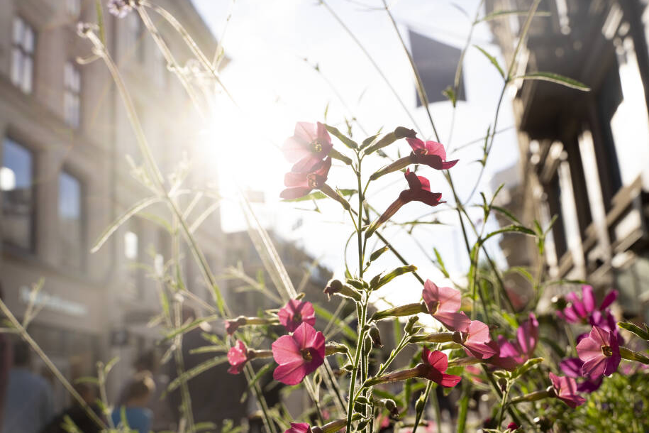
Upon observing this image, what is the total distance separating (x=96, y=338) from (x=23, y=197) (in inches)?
152

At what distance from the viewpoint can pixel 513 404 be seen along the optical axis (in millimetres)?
871

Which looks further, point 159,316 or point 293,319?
point 159,316

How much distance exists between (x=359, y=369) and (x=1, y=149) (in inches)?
540

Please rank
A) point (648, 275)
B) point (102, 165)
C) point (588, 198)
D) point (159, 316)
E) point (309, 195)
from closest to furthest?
point (309, 195)
point (159, 316)
point (648, 275)
point (588, 198)
point (102, 165)

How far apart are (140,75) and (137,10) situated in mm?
19185

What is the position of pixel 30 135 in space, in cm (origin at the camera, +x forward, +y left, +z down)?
(1406, 587, -160)

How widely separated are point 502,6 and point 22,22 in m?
11.0

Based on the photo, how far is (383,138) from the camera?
2.19 feet

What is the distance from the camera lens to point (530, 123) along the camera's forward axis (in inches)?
479

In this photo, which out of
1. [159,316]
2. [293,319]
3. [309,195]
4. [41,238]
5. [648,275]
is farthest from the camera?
[41,238]

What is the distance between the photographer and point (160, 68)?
69.1 feet

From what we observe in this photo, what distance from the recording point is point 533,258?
18643 millimetres

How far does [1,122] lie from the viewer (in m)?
13.1

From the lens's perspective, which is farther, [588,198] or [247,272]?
[588,198]

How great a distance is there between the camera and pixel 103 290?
16160 mm

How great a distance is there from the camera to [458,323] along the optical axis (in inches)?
23.3

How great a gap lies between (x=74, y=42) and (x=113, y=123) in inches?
96.3

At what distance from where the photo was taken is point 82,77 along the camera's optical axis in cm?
1702

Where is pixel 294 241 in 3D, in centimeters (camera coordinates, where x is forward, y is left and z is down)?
(142, 6, 5)

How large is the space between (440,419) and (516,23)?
15270 mm

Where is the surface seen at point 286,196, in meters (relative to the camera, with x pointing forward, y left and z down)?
(0.66, 0.04, -0.02)

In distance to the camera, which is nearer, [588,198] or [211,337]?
[211,337]
